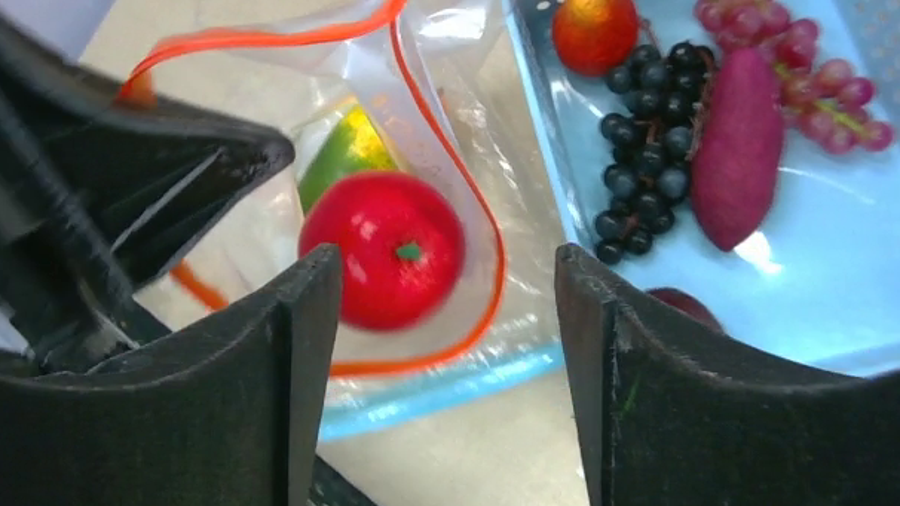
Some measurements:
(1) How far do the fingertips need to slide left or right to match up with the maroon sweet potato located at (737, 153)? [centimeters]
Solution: right: 15.9 centimeters
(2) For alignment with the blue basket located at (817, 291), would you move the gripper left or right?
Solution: right
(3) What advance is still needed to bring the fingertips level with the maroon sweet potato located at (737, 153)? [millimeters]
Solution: 138 millimeters
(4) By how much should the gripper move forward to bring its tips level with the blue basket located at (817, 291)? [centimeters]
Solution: 8.7 centimeters
